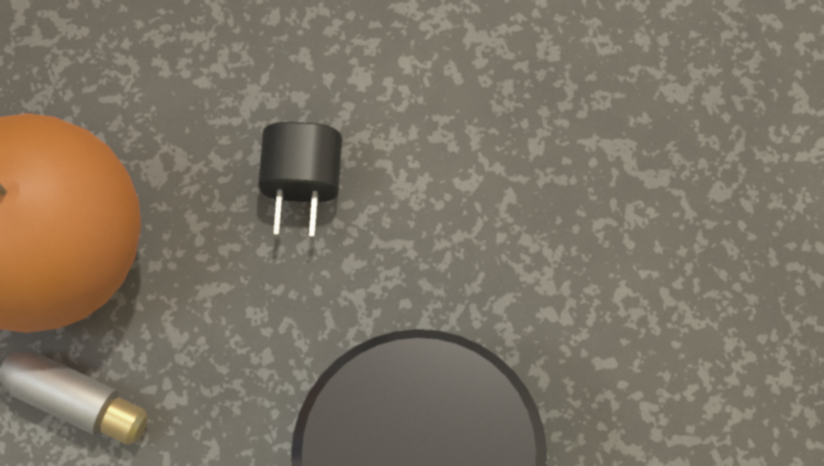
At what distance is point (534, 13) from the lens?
58.6 cm

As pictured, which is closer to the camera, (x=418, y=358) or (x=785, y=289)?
(x=418, y=358)

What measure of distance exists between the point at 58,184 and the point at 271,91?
0.353 feet

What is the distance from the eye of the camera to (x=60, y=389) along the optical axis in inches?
20.84

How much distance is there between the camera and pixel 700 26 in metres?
0.584

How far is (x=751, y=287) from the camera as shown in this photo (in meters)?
0.555

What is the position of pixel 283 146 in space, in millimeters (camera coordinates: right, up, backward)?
(-46, 31, -546)

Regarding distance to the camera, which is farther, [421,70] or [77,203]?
[421,70]

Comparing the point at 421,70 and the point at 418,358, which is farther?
the point at 421,70

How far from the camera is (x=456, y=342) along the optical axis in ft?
1.690

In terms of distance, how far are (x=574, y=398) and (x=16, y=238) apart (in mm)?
200

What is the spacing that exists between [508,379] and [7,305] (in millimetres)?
167

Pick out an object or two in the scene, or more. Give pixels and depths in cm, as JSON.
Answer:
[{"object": "plug", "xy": [299, 166], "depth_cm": 54.4}]

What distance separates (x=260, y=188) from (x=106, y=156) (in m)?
0.060

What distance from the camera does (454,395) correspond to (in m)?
0.509

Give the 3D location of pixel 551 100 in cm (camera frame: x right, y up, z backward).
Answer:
(5.2, 5.0, -57.6)

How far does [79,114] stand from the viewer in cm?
57.7

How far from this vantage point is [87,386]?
53.1 centimetres
